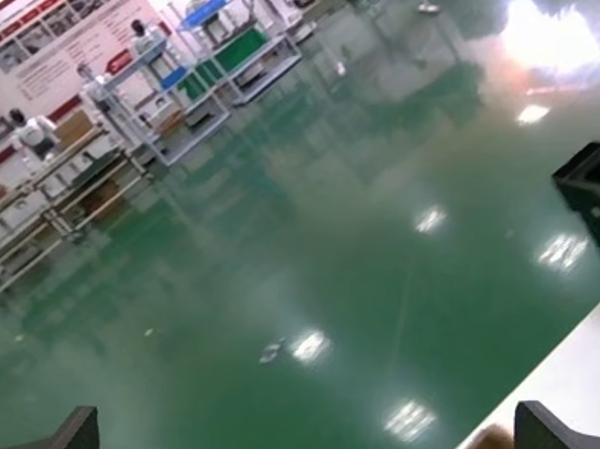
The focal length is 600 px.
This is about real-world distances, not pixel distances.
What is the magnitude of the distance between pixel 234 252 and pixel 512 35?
81.86 inches

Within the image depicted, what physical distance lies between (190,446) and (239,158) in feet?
9.749

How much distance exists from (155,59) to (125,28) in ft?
2.810

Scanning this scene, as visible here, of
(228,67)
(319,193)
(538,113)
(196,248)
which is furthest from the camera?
(228,67)

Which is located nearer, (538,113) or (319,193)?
(538,113)

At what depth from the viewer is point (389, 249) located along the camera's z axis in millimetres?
2499

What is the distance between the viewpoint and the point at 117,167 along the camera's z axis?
599.9 cm

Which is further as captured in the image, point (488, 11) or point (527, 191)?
point (488, 11)

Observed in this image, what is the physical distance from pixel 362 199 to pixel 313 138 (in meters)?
1.272

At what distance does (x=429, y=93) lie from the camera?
3.559 metres

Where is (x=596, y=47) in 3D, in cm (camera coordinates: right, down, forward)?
(138.7, -82.8, 274.3)

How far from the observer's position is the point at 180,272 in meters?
3.720

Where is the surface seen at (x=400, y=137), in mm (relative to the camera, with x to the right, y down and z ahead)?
(557, -488, 3308)

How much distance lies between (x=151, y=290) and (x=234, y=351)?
1.329 metres

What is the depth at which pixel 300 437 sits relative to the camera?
196.6 cm

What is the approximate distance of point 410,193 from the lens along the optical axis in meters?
2.752

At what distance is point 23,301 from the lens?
5.390 m

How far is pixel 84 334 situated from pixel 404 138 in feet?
7.747

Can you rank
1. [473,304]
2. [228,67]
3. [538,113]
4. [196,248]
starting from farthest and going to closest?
[228,67], [196,248], [538,113], [473,304]

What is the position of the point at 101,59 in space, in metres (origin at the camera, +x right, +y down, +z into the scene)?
(-2.277, -1.882, 6.622)

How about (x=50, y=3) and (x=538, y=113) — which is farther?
(x=50, y=3)

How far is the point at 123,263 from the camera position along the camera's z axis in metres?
4.540

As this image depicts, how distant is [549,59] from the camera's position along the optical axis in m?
2.942
